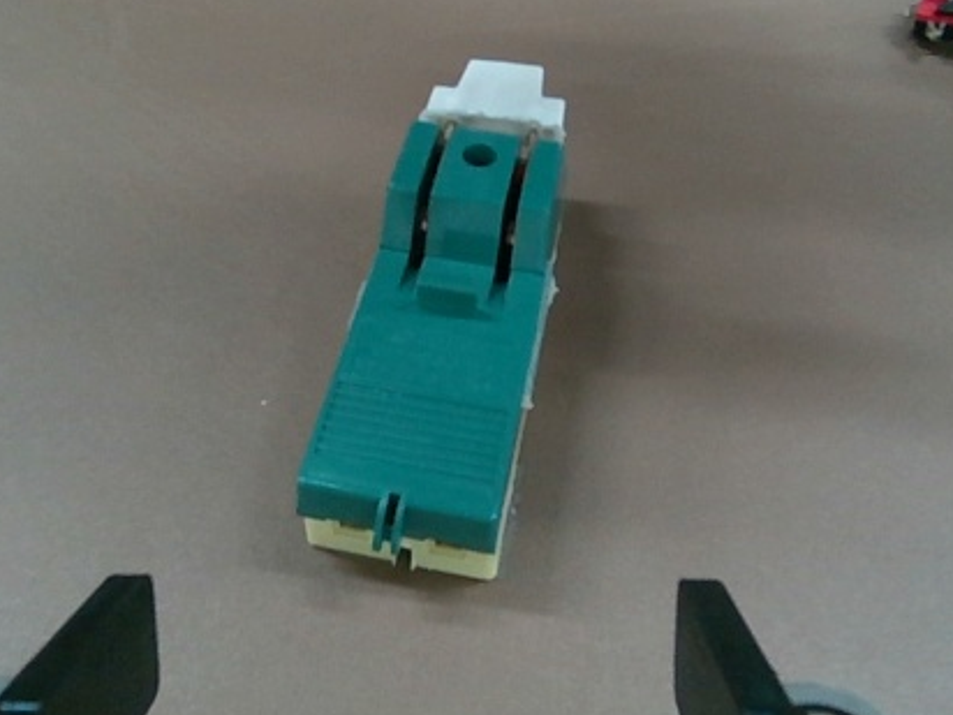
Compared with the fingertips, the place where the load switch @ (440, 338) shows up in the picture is higher.
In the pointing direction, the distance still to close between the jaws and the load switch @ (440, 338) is 4.6 centimetres.
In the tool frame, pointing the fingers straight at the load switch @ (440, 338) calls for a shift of 0.3 centimetres right and 4.8 centimetres up.
